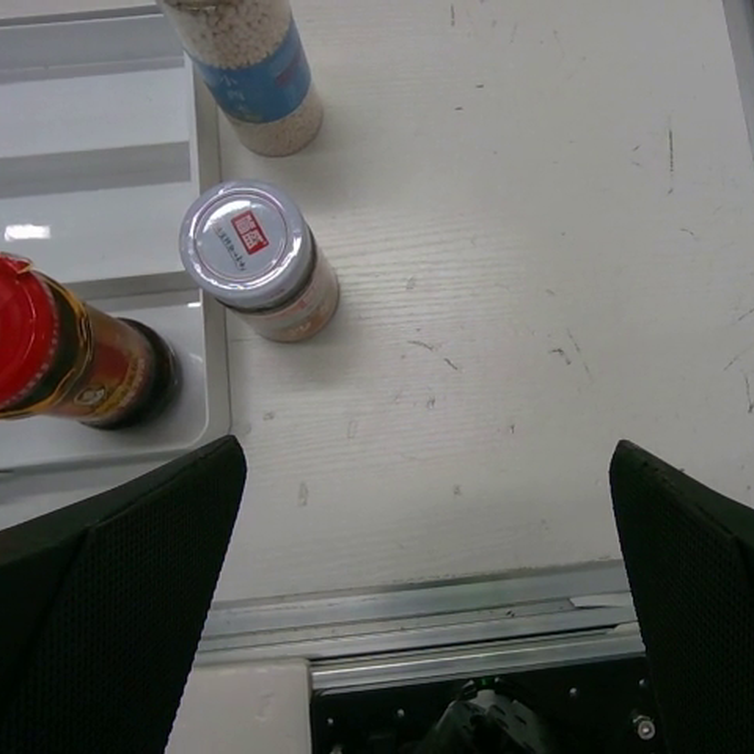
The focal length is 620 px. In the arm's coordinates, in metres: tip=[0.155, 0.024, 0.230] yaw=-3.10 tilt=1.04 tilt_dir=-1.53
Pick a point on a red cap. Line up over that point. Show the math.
Red cap: pixel (2, 310)
Going straight down, the gripper lands at: (439, 471)
Offset right in the image ≈ -0.170 m
Offset up in the image ≈ 0.058 m
Image right, in the arm's axes = (cos(yaw), sin(yaw)) = (cos(-3.10), sin(-3.10)) = (-0.999, -0.042)
Image up, in the arm's axes = (-sin(yaw), cos(yaw)) = (0.042, -0.999)
Move = offset right × image right + offset up × image up = -0.170 × (-0.999, -0.042) + 0.058 × (0.042, -0.999) = (0.172, -0.051) m
Target = tip + move = (0.155, 0.024) + (0.172, -0.051) = (0.327, -0.027) m
Distance to move = √(0.172² + (-0.051)²) = 0.179 m
Lined up before the move (within 0.02 m)? 0.179 ≥ 0.02, so no
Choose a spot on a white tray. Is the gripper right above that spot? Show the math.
White tray: pixel (82, 118)
Going straight down, the gripper lands at: (439, 471)
Offset right in the image ≈ -0.233 m
Offset up in the image ≈ 0.223 m
Image right, in the arm's axes = (cos(yaw), sin(yaw)) = (cos(-3.10), sin(-3.10)) = (-0.999, -0.042)
Image up, in the arm's axes = (-sin(yaw), cos(yaw)) = (0.042, -0.999)
Move = offset right × image right + offset up × image up = -0.233 × (-0.999, -0.042) + 0.223 × (0.042, -0.999) = (0.242, -0.213) m
Target = tip + move = (0.155, 0.024) + (0.242, -0.213) = (0.397, -0.189) m
Distance to move = √(0.242² + (-0.213)²) = 0.322 m
Lined up (within 0.02 m)? 0.322 ≥ 0.02, so no
